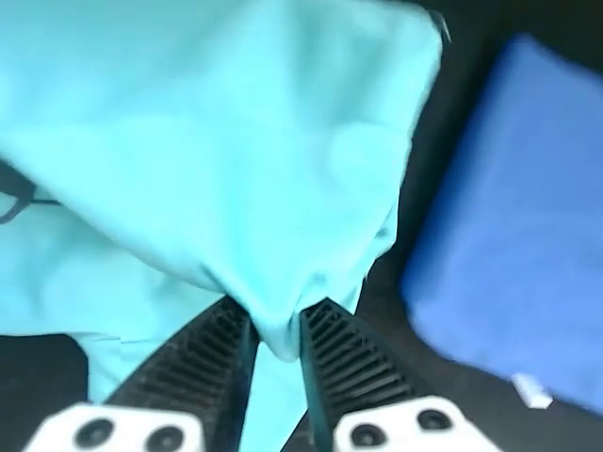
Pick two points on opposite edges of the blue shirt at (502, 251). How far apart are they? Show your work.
Actual size: about 16.1 cm
Endpoints: (502, 53), (502, 376)
Apparent size = 376 - 53 = 323 px
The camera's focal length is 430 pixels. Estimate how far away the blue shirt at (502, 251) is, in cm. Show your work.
Distance = focal length * actual size / apparent size = 430 * 16.1 / 323 = 21.4 cm
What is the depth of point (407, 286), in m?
0.217
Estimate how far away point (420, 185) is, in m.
0.226
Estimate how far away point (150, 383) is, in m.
0.086
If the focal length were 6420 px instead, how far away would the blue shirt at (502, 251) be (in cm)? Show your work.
Distance = focal length * actual size / apparent size = 6420 * 16.1 / 323 = 320.0 cm
